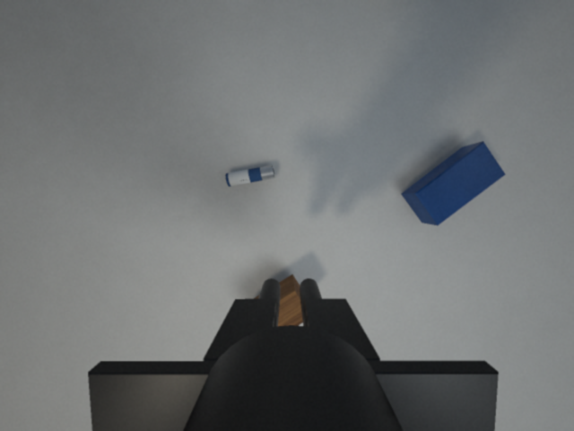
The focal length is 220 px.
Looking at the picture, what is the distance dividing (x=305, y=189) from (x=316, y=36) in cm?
16.0

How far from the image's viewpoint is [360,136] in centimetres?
24.2

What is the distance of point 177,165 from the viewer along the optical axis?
0.241 meters

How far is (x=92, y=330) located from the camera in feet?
0.832

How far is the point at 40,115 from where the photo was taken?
23.4 cm

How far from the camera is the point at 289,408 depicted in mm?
41

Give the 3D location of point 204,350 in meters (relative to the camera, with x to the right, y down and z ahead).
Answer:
(-0.096, 0.157, 0.258)

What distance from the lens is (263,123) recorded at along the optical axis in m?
0.239

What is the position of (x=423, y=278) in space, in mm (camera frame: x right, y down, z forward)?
(158, 73, 257)

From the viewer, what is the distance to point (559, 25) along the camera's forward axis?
0.780 ft

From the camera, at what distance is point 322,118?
0.240m

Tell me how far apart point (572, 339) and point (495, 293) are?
0.116 meters

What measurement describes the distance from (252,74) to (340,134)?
0.112 meters

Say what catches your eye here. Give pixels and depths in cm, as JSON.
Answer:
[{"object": "block", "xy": [453, 183], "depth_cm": 22.0}, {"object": "battery", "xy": [249, 175], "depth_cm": 22.9}]

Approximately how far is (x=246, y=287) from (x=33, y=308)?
0.787 ft
